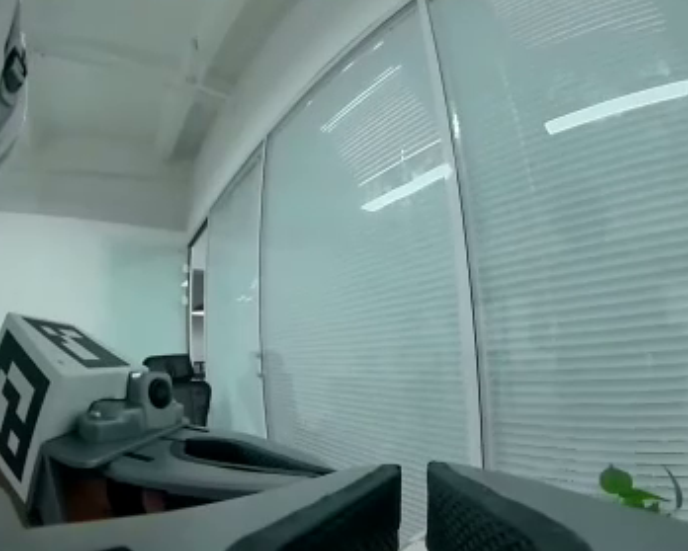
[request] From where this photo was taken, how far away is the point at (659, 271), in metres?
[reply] Around 0.319 m
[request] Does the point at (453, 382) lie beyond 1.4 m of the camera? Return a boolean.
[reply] False
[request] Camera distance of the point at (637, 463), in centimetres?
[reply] Around 28.7 cm
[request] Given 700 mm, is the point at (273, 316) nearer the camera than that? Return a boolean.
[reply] False
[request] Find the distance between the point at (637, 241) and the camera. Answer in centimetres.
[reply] Around 35.5 cm
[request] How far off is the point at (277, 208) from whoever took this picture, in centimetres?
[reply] Around 144.2 cm
